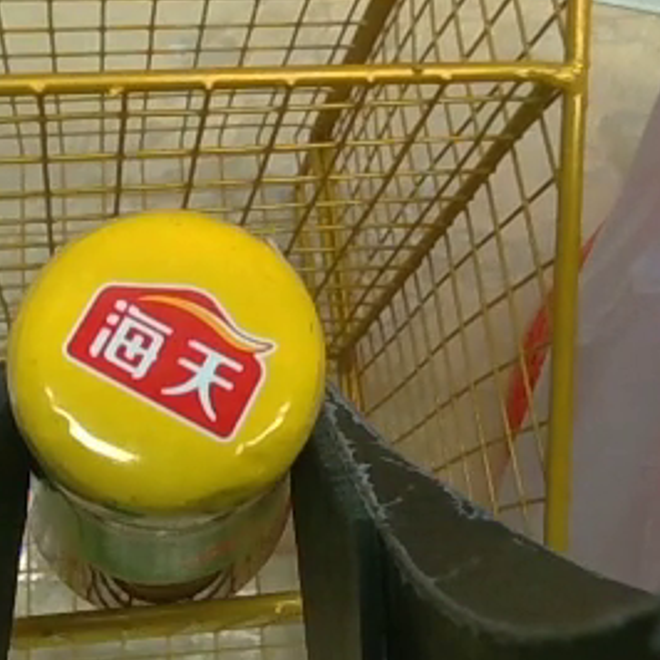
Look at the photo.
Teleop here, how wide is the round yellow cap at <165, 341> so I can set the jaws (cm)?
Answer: ~3.3 cm.
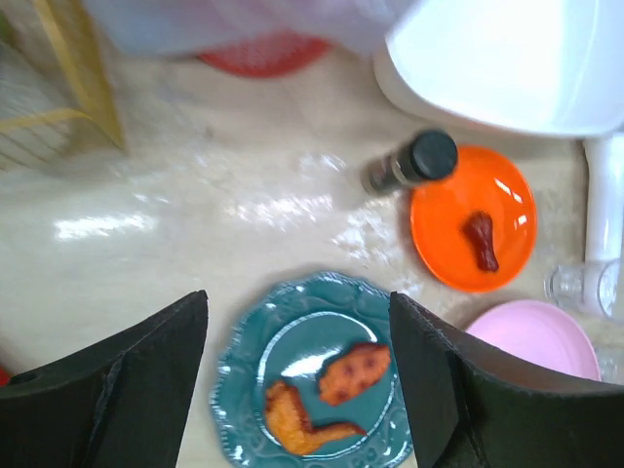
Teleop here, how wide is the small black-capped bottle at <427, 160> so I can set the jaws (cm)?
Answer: ~3.5 cm.
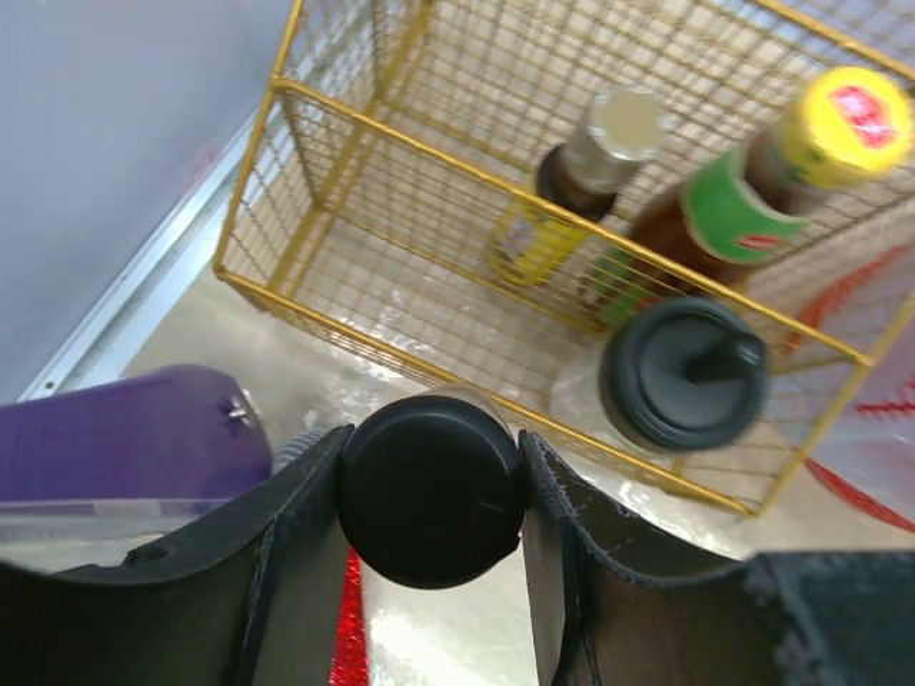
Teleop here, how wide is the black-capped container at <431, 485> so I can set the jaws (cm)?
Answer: ~4.0 cm.
